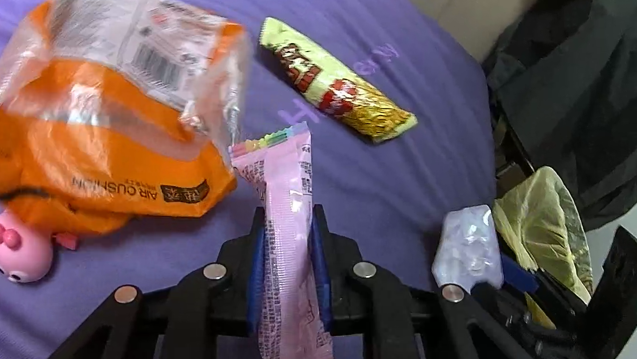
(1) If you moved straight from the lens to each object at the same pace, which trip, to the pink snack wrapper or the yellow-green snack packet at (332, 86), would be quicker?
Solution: the pink snack wrapper
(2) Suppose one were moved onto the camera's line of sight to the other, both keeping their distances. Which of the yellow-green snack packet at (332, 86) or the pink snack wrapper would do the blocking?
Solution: the pink snack wrapper
